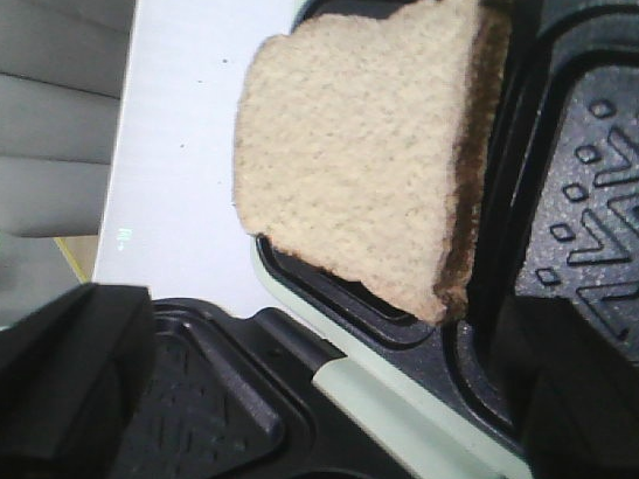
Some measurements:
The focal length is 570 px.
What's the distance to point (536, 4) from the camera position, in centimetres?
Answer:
About 17.1 cm
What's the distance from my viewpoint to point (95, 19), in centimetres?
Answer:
About 90.3 cm
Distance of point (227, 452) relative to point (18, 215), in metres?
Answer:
About 0.847 m
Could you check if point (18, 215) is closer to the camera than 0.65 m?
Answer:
Nope
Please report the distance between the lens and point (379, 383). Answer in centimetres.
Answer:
About 22.5 cm
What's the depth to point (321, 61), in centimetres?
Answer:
About 22.6 cm
